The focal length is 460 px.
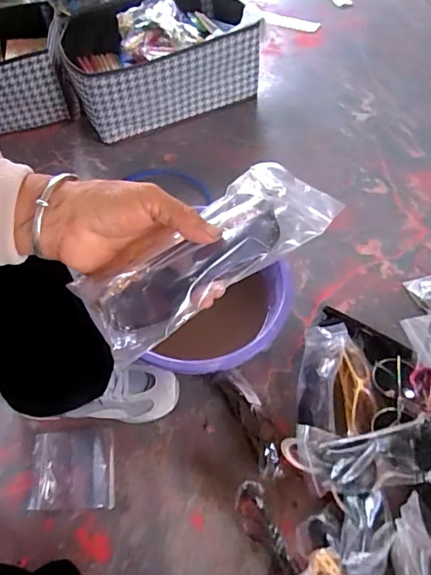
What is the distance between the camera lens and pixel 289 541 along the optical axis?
2.034ft

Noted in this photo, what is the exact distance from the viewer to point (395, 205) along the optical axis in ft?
3.111

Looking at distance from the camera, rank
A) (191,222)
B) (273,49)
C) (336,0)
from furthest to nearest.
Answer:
(336,0)
(273,49)
(191,222)

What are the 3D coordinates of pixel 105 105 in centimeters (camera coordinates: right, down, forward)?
(-24.4, -40.5, 95.6)

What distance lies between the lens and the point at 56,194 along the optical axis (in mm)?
283

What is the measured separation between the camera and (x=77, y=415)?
66.6 centimetres

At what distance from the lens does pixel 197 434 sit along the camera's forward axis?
2.272 feet

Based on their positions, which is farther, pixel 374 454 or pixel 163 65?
pixel 163 65

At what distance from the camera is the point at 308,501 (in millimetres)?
649

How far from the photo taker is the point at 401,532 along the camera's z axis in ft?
1.845

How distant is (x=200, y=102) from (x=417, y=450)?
850 mm

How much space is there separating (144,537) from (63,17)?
3.974 ft

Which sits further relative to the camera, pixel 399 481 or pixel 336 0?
pixel 336 0

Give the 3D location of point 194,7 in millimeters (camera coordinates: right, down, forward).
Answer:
(-57, -754, 1166)

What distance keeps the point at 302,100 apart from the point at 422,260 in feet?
1.884

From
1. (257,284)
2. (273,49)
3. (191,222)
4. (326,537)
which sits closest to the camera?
(191,222)

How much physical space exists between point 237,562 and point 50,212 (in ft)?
1.699

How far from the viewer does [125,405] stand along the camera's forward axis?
0.658 meters

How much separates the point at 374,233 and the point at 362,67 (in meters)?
0.634

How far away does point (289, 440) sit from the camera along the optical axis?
2.227ft

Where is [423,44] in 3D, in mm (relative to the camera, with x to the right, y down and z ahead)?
(611, -728, 1377)

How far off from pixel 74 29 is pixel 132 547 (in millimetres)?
1171

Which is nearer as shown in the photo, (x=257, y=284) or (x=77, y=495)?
(x=77, y=495)
